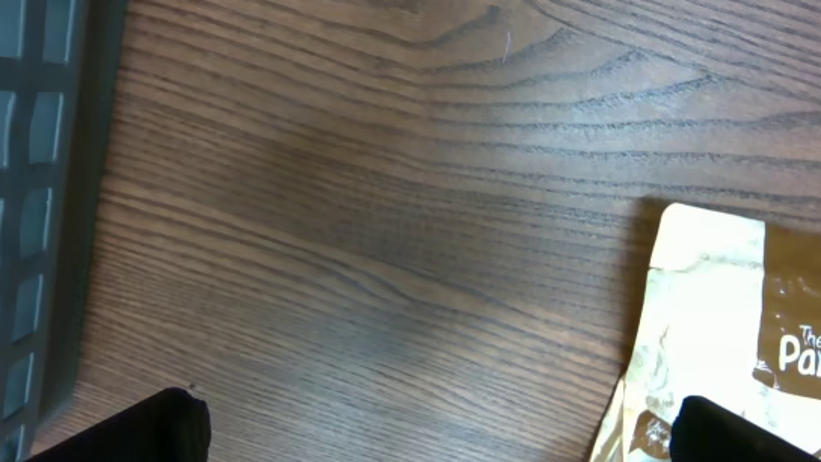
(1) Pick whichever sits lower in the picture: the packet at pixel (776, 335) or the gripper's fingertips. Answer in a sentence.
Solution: In the picture, the gripper's fingertips appear lower than the packet at pixel (776, 335).
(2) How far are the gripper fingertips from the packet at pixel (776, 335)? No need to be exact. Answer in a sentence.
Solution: The packet at pixel (776, 335) lies roughly 17 cm from the fingertips.
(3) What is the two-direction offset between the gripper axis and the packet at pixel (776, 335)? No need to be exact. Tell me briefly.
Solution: Go 13 cm right and 4 cm down.
